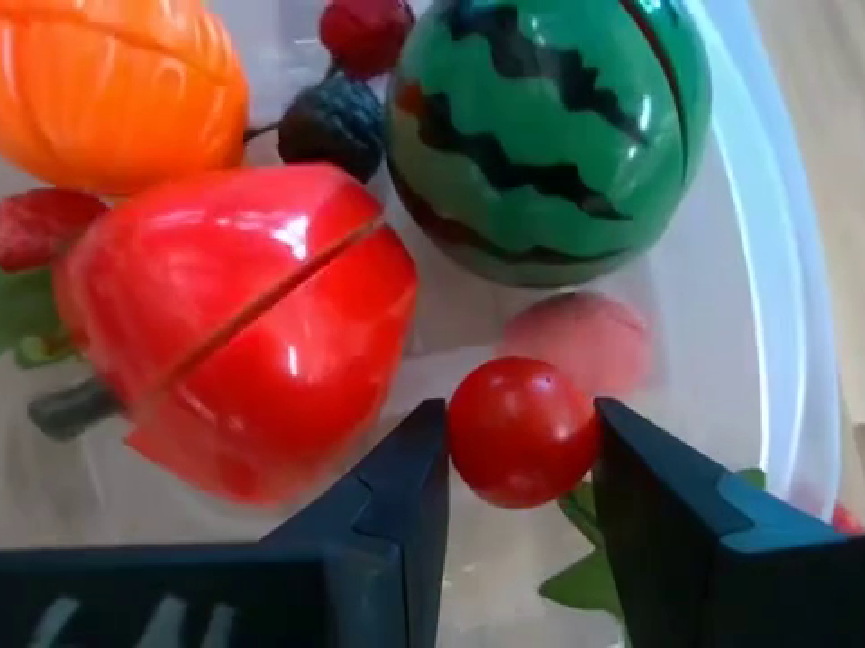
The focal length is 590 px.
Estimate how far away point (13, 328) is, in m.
0.100
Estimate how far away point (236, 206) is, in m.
0.088
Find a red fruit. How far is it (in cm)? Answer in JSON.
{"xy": [20, 234], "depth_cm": 10.2}
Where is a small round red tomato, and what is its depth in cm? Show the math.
Position in the image: (521, 414)
Opposite edges: (466, 378), (573, 485)
Apparent size = √((573 − 466)² + (485 − 378)²) = 151 px
Physical size ≈ 2.4 cm
Distance from the camera = focal length × physical size ÷ apparent size = 590 × 2.4 ÷ 151 = 9.4 cm
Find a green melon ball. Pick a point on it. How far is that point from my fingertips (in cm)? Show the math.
Where the fingertips would meet: pixel (524, 427), depth ≈ 10.9 cm
Green melon ball: pixel (550, 90), depth ≈ 8.5 cm
Ahead = object depth − fingertip depth = 8.5 − 10.9 = -2.4 cm
Right of the fingertips ≈ 0.2 cm
Down from the fingertips ≈ -5.3 cm
Straight-line distance = √(ahead² + right² + down²) = √((-2.4)² + 0.2² + (-5.3)²) = 5.8 cm
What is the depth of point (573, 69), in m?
0.085
